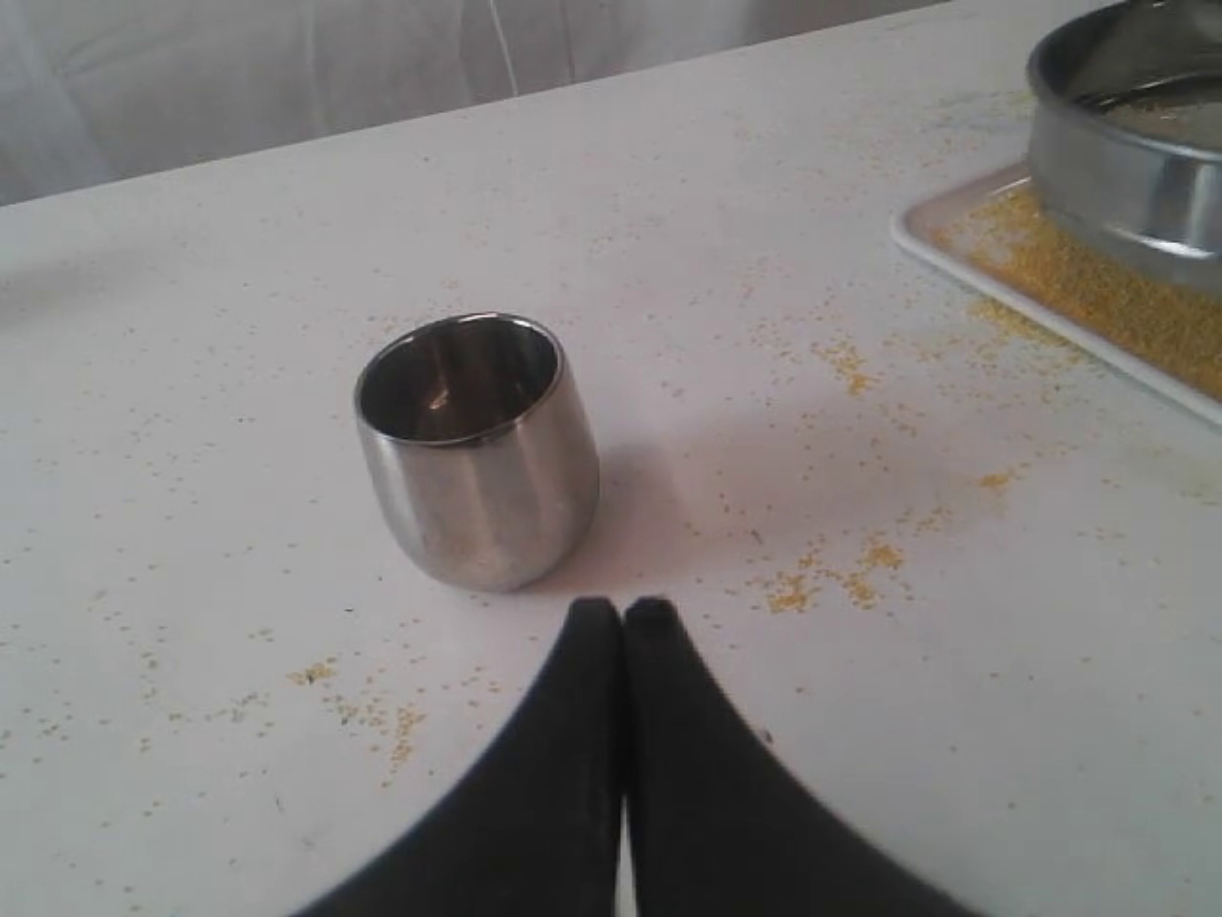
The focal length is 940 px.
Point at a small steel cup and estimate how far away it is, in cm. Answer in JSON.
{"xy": [478, 440], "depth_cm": 26.8}
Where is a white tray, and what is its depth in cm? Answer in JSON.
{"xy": [940, 211], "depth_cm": 47.3}
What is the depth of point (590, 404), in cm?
39.2
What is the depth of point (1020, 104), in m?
0.560
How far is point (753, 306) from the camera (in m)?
0.431
